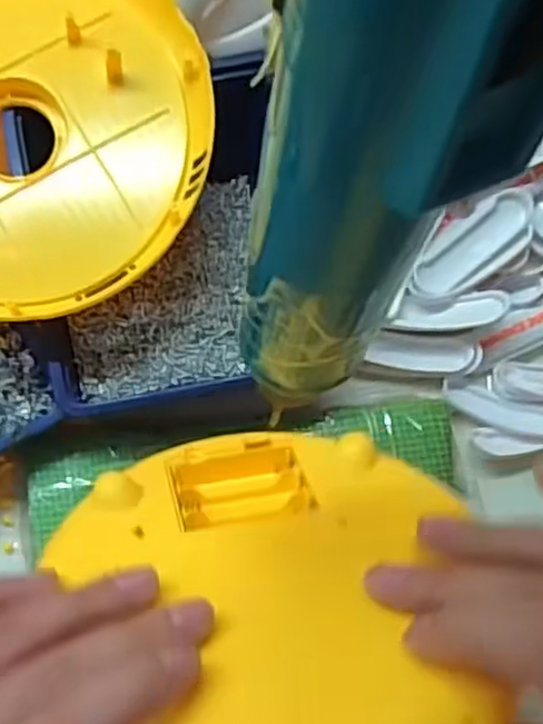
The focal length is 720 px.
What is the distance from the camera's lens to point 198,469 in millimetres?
313

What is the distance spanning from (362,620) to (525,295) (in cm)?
25.7

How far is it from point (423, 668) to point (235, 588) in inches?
2.65

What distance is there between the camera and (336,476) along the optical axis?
307mm

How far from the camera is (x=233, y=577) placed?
0.248 meters

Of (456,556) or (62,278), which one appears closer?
(456,556)

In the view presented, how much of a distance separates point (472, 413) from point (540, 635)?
226mm

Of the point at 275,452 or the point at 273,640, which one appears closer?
the point at 273,640

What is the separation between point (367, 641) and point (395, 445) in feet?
0.568

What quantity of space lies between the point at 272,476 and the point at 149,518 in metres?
0.061

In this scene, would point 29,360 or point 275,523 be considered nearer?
point 275,523

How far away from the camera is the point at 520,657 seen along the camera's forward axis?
194mm

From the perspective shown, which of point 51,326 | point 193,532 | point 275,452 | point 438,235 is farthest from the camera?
point 438,235

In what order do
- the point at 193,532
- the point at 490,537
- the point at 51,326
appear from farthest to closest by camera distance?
the point at 51,326
the point at 193,532
the point at 490,537

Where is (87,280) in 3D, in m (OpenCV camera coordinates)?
(-0.088, -0.037, 0.345)

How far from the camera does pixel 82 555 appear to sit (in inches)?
10.04

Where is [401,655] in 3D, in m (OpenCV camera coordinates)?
(0.041, 0.093, 0.221)

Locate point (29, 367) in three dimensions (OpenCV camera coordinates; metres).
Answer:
(-0.123, 0.003, 0.358)

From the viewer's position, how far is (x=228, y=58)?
403mm

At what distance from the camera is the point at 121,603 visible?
0.225m

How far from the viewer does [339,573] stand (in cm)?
25.2

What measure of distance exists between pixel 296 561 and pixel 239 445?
77 millimetres

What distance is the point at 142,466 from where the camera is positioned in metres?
0.305
